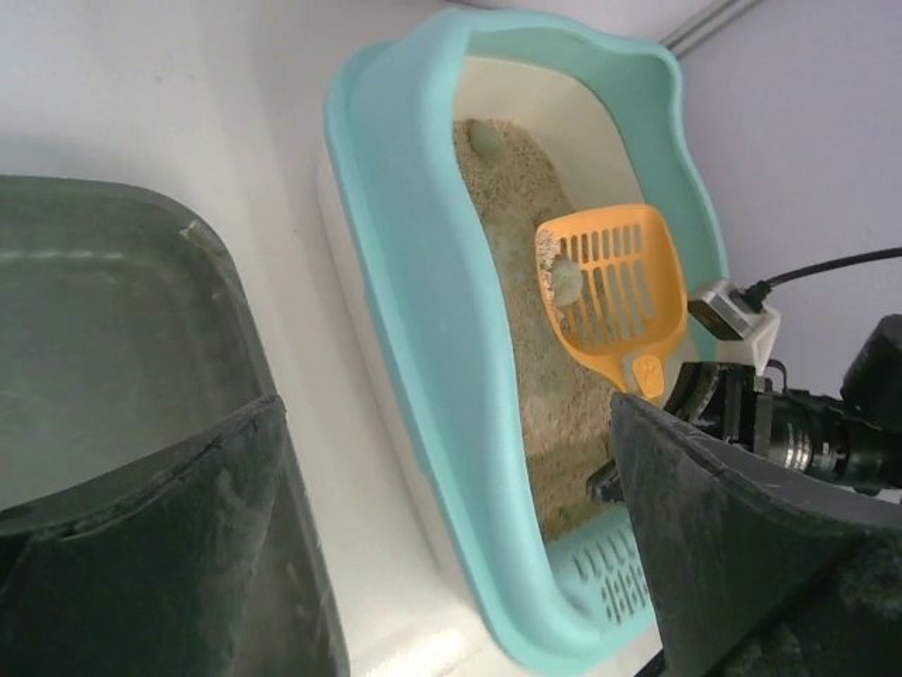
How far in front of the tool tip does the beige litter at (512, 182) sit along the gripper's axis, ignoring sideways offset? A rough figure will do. 39 centimeters.
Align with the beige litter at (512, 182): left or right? Right.
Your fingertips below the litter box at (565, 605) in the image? No.
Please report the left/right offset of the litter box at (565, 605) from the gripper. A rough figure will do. Right by 7 centimeters.
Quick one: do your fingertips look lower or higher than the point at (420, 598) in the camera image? The fingertips are higher in the camera image.
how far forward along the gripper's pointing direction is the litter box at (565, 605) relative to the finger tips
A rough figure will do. 1 centimeter.
